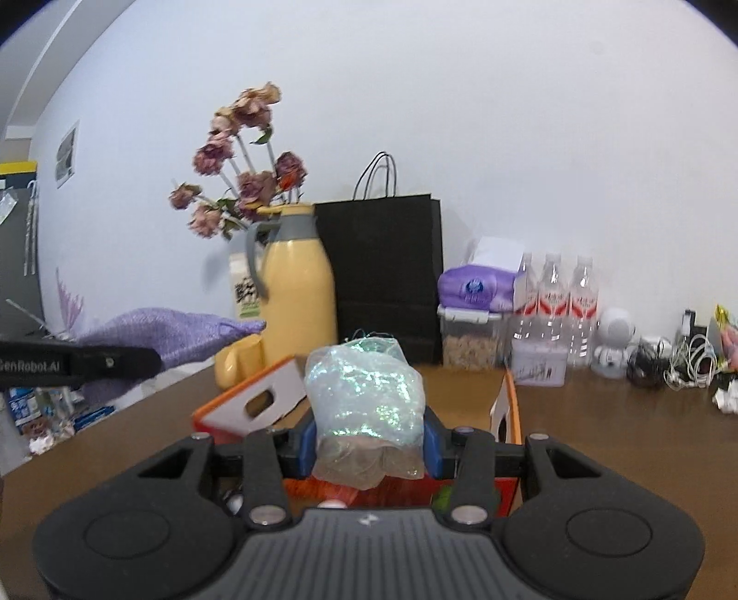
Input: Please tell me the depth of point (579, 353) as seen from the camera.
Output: Around 58.9cm.
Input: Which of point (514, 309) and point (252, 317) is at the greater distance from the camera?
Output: Point (252, 317).
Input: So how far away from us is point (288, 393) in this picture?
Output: Around 49.4cm.
